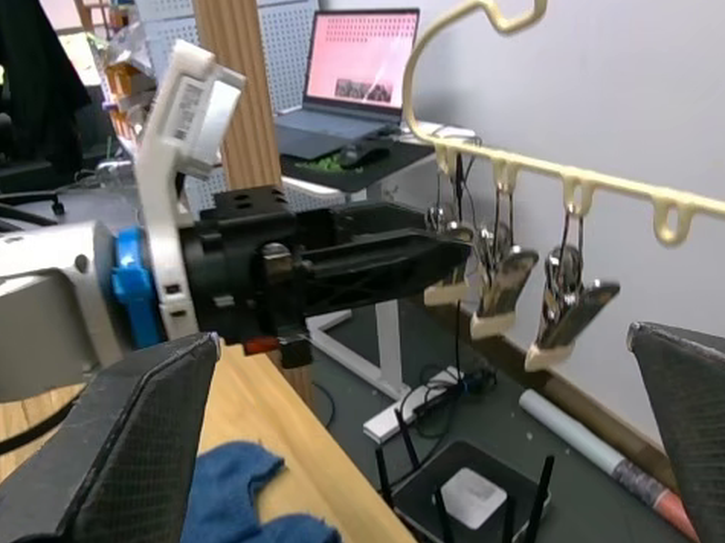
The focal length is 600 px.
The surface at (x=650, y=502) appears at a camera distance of 42.2 inches.
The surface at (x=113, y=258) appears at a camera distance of 9.3 inches.
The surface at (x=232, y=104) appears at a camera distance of 8.9 inches.
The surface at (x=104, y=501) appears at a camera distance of 2.5 inches.
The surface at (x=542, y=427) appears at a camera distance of 51.3 inches.
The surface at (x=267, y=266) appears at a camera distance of 8.8 inches.
